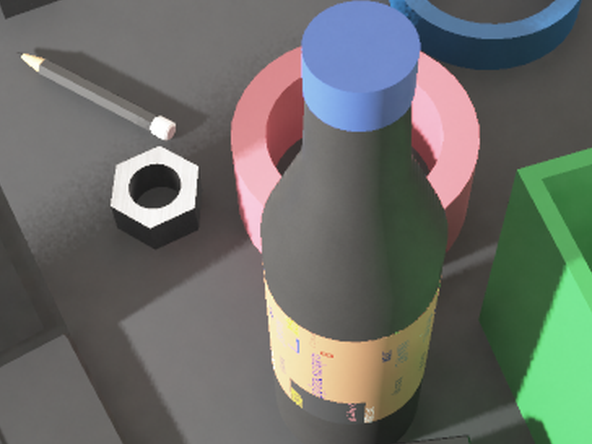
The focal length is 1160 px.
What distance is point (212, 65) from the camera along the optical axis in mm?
586

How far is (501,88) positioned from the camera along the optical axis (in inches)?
22.62

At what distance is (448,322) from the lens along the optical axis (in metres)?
0.512

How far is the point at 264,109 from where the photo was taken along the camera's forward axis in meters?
0.513

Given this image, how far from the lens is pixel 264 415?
1.615ft

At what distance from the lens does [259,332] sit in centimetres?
51.1

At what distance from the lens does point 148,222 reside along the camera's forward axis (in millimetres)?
517

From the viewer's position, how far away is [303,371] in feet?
1.372

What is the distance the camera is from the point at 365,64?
29.5 centimetres
